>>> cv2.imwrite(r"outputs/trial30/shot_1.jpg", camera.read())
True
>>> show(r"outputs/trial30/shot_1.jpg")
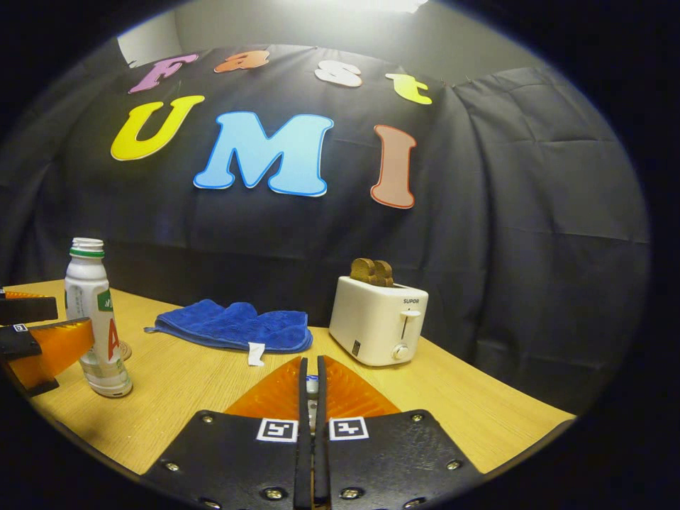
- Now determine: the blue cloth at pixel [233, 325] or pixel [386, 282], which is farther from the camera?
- pixel [386, 282]
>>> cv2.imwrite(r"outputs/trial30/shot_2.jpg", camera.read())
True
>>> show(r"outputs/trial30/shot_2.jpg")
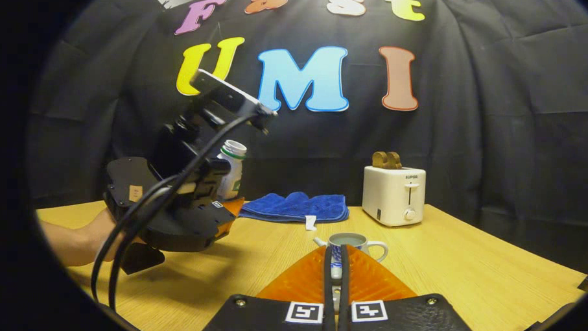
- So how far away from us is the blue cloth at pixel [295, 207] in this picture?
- about 56.3 cm
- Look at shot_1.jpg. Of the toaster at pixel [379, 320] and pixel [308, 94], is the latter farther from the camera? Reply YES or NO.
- YES
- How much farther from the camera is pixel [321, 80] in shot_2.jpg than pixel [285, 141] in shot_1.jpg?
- 15.2 cm
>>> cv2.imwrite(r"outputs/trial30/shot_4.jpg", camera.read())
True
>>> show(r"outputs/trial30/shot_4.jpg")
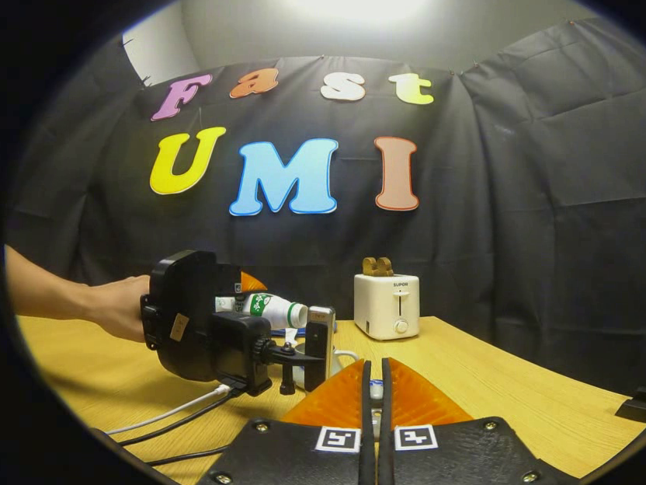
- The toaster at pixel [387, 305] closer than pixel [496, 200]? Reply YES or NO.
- YES
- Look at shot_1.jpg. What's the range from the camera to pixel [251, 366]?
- about 30.9 cm
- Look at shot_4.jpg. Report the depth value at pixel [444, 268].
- about 76.7 cm
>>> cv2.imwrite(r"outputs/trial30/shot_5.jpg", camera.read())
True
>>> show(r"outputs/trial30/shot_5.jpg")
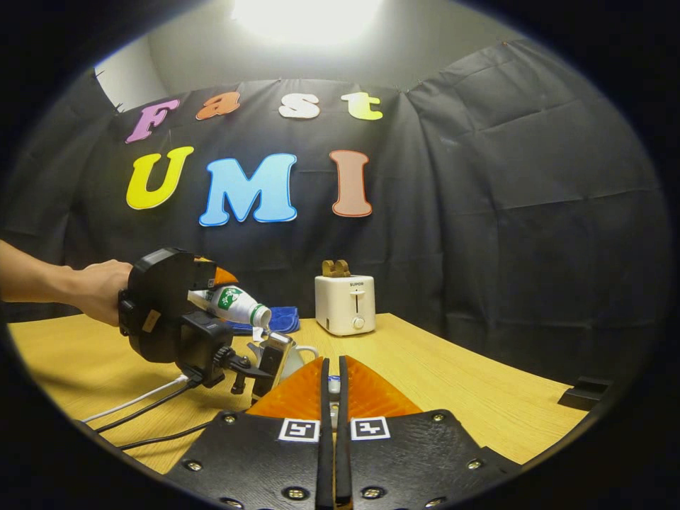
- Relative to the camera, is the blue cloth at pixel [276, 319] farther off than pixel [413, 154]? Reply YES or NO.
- NO
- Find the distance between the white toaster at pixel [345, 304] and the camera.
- about 54.3 cm
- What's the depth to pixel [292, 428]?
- about 5.7 cm
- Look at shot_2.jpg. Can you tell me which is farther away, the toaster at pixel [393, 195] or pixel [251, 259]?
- the toaster at pixel [393, 195]
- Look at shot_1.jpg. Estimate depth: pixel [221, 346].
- about 34.3 cm
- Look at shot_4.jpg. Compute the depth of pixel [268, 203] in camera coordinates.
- about 80.9 cm
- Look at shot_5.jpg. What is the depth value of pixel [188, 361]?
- about 16.2 cm
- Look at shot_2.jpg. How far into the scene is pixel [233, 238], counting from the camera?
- about 43.0 cm
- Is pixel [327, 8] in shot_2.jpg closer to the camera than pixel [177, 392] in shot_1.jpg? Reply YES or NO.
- NO
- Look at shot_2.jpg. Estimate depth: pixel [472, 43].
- about 48.2 cm
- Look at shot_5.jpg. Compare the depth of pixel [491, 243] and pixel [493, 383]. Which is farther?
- pixel [491, 243]
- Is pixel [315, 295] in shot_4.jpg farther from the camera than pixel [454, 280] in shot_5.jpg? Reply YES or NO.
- YES
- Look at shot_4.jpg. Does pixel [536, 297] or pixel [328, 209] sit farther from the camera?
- pixel [328, 209]
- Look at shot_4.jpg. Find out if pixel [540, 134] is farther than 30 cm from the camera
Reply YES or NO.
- YES
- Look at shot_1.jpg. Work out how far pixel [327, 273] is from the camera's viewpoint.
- about 60.3 cm
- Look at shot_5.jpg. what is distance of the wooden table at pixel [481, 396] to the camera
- about 18.9 cm
